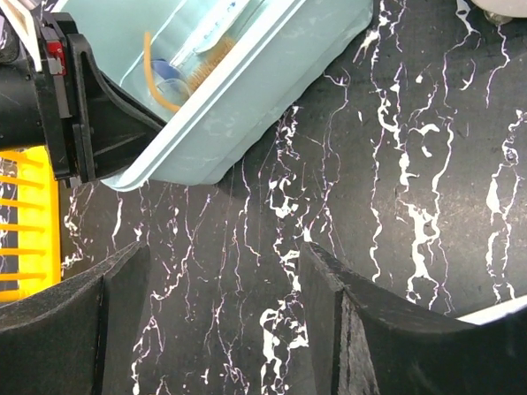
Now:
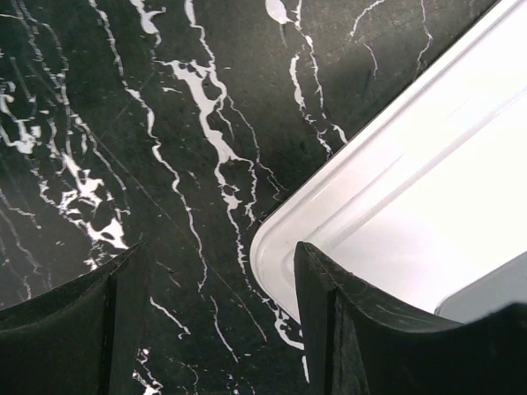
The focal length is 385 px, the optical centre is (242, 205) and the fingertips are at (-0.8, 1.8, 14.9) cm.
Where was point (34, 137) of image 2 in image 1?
[290, 209]
